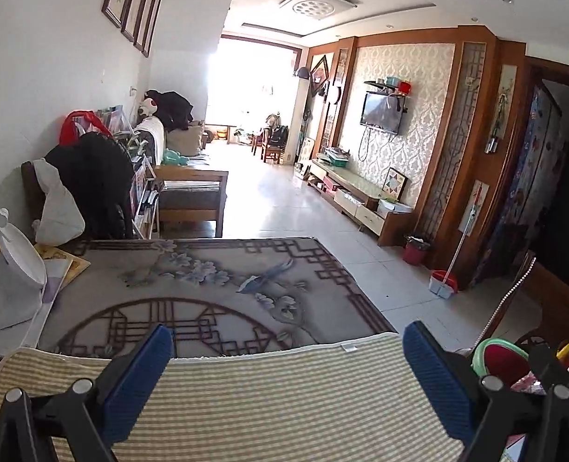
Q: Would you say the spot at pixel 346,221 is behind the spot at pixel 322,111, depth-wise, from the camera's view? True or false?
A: false
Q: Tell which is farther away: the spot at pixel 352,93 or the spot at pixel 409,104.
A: As for the spot at pixel 352,93 and the spot at pixel 409,104, the farther away is the spot at pixel 352,93.
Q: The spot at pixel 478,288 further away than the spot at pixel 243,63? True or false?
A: false
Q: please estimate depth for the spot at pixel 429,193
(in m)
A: Looking through the camera, the spot at pixel 429,193 is about 2.50 meters away.
